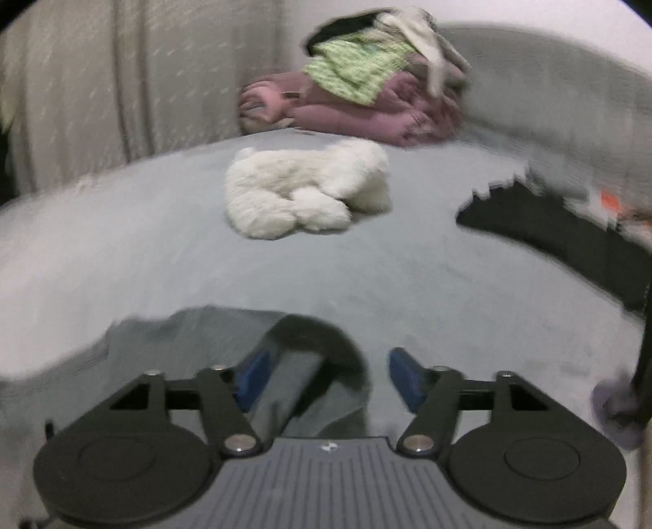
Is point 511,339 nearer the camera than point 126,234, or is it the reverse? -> Point 511,339
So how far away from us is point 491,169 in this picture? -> 80.7 cm
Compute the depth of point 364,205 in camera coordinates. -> 47.9 cm
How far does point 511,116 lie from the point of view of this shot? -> 101.8 cm
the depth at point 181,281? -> 33.2 cm
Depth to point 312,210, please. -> 42.1 cm
